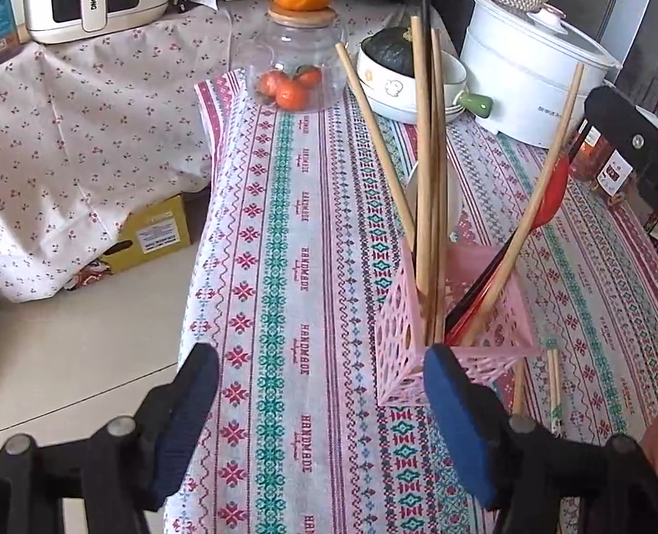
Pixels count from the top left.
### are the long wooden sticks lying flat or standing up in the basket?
they're standing up in the basket, some of them leaning to the side.

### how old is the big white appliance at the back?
can't tell from the photo.

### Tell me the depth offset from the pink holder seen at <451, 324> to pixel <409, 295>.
-37 mm

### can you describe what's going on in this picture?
a gripper with two dark fingers is reaching over a table covered with a patterned cloth, where a pink basket holds long sticks and a red utensil. behind it are a clear jar with red-orange items inside, a white bowl and a big white pot-like appliance. off to the left there's a floral cloth and a yellow box on the tiled floor.

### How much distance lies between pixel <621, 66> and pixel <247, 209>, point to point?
557 mm

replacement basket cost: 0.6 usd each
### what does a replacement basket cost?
a replacement basket costs 0.6 usd.

